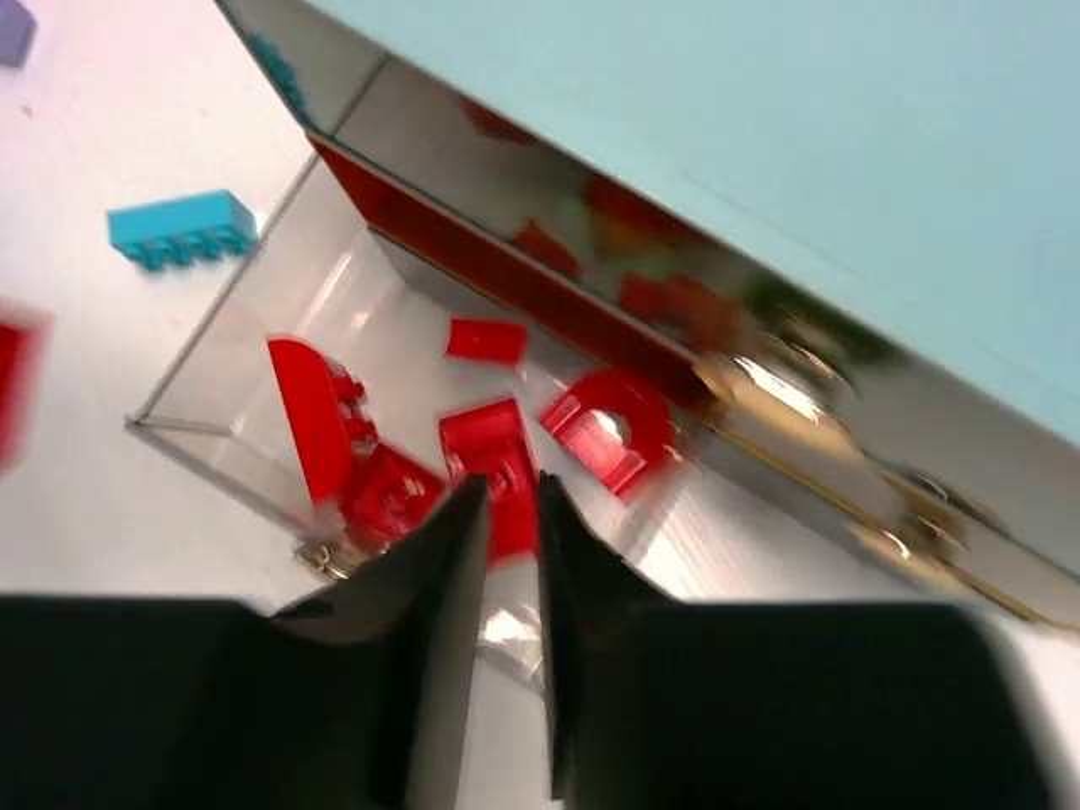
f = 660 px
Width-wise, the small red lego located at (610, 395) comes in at 1.8 inches.
